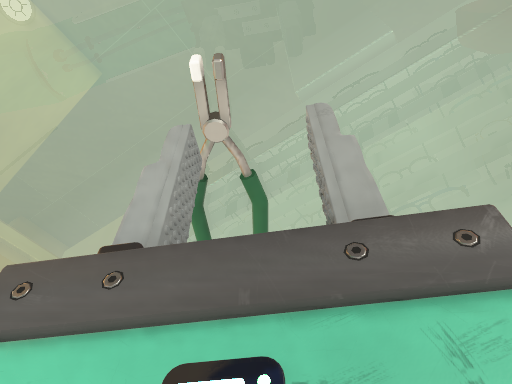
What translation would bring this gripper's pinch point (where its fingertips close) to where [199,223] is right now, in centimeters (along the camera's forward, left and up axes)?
(9.9, 3.8, -4.8)

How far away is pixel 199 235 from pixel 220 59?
13.0 cm

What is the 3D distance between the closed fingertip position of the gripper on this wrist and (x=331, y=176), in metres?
0.059

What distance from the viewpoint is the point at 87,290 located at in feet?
0.249

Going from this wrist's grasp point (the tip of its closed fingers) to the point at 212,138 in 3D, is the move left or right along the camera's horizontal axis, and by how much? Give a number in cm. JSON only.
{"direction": "left", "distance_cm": 2.4}

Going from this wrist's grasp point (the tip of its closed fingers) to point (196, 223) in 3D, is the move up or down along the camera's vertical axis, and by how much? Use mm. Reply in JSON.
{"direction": "down", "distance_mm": 48}

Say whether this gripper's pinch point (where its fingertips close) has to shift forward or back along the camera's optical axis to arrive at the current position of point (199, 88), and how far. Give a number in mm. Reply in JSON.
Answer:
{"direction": "forward", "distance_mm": 38}

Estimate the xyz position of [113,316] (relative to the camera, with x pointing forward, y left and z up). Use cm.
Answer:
(7.0, 2.7, -2.4)

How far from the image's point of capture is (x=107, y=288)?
0.247 feet

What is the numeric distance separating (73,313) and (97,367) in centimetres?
1.5

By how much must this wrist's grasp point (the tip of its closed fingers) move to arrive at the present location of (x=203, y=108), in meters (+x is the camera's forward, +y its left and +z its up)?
(0.046, 0.028, 0.022)

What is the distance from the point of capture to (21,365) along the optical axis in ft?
0.209

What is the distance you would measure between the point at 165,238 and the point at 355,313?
0.214 ft

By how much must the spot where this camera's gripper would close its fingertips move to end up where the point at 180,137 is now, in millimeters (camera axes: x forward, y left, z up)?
(-13, 29, -3)

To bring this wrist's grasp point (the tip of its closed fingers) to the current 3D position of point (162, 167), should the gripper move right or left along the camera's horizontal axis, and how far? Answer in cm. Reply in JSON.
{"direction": "left", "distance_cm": 3.2}

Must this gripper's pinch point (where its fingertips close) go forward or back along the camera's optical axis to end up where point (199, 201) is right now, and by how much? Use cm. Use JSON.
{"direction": "forward", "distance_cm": 8.7}

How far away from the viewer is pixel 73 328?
0.069m

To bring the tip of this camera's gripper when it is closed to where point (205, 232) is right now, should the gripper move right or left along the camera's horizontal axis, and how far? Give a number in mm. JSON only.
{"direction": "left", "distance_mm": 35}

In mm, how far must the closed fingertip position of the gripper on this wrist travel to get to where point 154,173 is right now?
51
